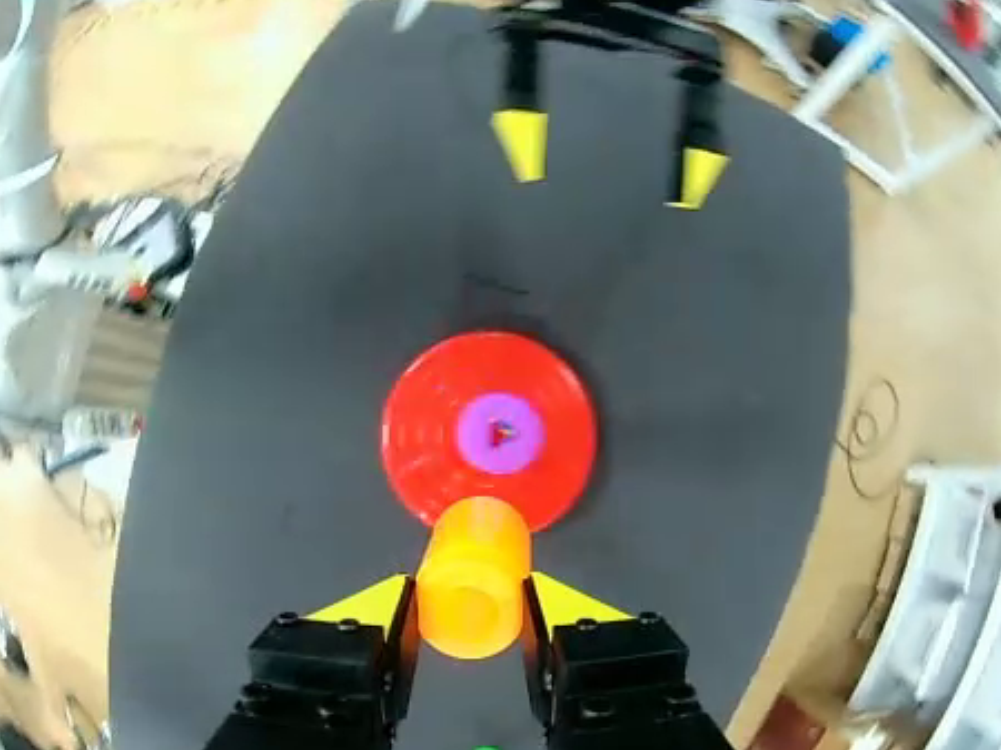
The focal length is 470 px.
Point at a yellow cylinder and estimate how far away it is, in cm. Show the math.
Location: (474, 568)
Edges: (420, 568), (521, 585)
Size in pixels = sqrt((521 - 420)^2 + (585 - 568)^2) = 102 px
True size ≈ 2.5 cm
Distance from the camera = focal length * true size / size in pixels = 470 * 2.5 / 102 = 11.5 cm
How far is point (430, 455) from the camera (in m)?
0.364
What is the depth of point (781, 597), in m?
0.379
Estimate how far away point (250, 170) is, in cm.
40.0
